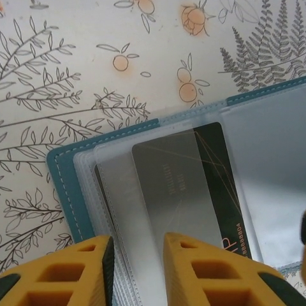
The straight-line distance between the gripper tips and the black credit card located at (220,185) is six centimetres.
